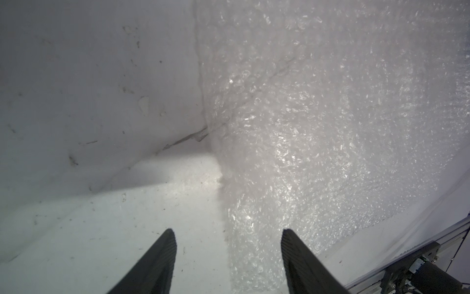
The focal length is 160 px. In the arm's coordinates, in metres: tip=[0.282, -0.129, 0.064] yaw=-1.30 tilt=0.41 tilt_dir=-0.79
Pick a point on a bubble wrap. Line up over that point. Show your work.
Bubble wrap: pixel (335, 83)
Where the gripper would land: (213, 194)
Error right in the picture: about 0.114 m
Error up in the picture: about 0.083 m
Picture right, in the arm's axes = (cos(yaw), sin(yaw)) = (cos(-1.30), sin(-1.30)) = (0.267, -0.964)
Picture up, in the arm's axes = (-sin(yaw), cos(yaw)) = (0.964, 0.267)
Move = error right * picture right + error up * picture up = 0.114 * (0.267, -0.964) + 0.083 * (0.964, 0.267) = (0.110, -0.088) m
Goal = tip + move = (0.282, -0.129) + (0.110, -0.088) = (0.392, -0.217) m
Length of the move = sqrt(0.110^2 + (-0.088)^2) = 0.141 m
Lined up to begin with (within 0.02 m)? 0.141 >= 0.02, so no
